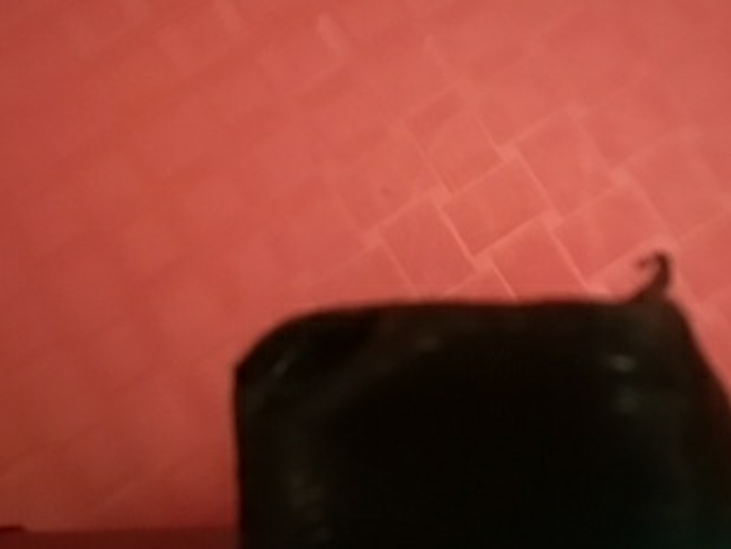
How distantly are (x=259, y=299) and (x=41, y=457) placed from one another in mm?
33

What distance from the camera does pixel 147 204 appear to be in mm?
100

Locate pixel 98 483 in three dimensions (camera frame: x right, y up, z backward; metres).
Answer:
(-0.032, -0.025, -0.096)

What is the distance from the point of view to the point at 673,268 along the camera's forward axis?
89 millimetres

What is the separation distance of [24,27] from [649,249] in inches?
3.31

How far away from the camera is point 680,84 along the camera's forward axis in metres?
0.092

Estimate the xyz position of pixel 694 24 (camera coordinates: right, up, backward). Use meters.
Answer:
(0.040, 0.031, -0.092)

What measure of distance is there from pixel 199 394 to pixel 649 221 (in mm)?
57

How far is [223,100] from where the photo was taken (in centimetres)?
10.0

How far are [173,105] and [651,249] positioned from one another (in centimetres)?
6.1

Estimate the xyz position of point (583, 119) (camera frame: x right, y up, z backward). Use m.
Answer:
(0.026, 0.019, -0.093)

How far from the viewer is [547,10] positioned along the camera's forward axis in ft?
0.312

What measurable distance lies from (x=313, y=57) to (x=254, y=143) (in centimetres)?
1.3

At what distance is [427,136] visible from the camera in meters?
0.095

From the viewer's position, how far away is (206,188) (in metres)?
0.099

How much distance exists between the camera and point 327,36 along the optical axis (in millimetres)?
99

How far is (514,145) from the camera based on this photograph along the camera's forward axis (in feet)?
0.308
